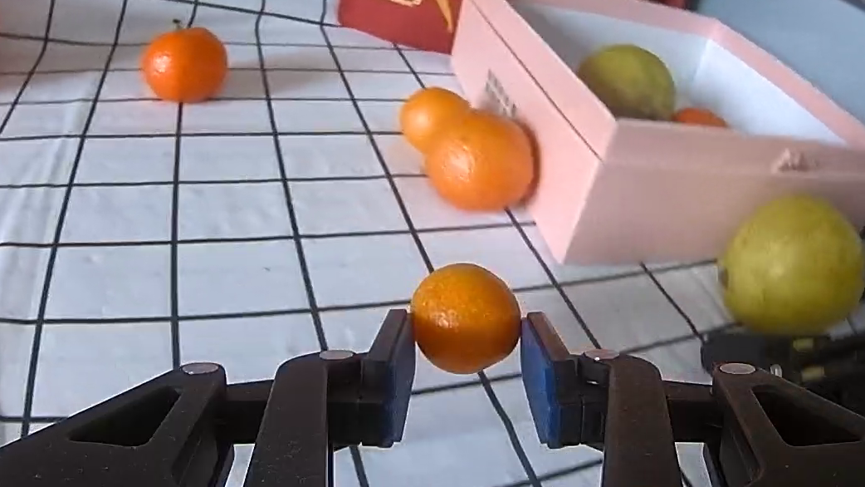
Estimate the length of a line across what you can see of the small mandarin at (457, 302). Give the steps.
Real size ≈ 2.7 cm
Opposite edges: (440, 268), (489, 367)
Size in the image = √((489 - 440)² + (367 - 268)²) = 110 px
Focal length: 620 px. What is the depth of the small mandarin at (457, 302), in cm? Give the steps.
Depth = focal length × real size / size in the image = 620 × 2.7 / 110 = 15.2 cm
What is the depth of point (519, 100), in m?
0.29
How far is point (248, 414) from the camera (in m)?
0.09
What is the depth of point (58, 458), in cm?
6.0
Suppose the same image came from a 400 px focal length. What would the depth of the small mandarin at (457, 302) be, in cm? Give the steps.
Depth = focal length × real size / size in the image = 400 × 2.7 / 110 = 9.8 cm
